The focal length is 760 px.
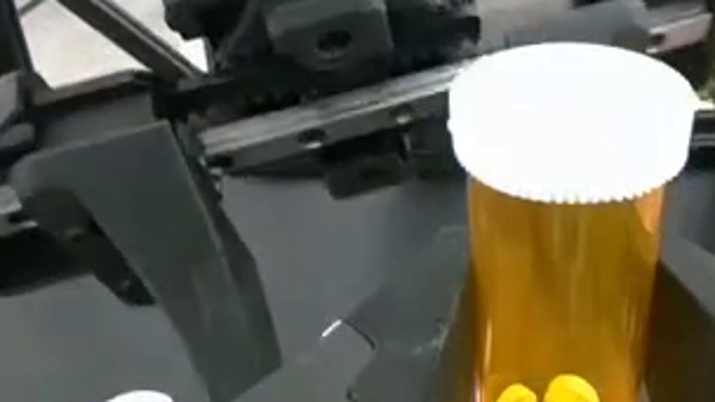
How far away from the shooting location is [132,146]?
13.9 cm

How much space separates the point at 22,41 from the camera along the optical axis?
2.224 ft

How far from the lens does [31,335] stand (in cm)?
54.9

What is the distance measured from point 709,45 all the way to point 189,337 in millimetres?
130

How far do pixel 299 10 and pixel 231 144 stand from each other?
1.35 inches

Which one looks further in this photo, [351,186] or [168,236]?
[351,186]

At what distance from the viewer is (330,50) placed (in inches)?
5.78

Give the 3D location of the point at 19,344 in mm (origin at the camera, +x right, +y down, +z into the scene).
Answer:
(-215, 90, 542)

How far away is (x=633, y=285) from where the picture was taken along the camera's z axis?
0.080 m

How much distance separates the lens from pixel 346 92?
6.49 inches

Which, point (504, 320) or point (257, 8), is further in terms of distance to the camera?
point (257, 8)

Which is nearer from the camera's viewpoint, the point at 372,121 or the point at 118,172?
the point at 118,172

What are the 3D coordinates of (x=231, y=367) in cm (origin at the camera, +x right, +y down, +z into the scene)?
(-2.1, 2.8, 13.8)

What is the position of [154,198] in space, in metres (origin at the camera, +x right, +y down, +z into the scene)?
(-0.035, -0.001, 0.141)

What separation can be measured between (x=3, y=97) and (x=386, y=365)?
110 mm

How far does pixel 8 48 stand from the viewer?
0.660m

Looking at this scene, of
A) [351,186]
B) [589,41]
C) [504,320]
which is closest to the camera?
[504,320]

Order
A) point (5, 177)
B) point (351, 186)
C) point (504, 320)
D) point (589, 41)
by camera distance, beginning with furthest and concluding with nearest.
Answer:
1. point (351, 186)
2. point (5, 177)
3. point (589, 41)
4. point (504, 320)

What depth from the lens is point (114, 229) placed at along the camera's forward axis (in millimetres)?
142

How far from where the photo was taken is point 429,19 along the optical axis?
155mm

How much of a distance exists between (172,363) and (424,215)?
218 mm

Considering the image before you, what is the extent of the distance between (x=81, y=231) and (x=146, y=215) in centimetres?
2.1
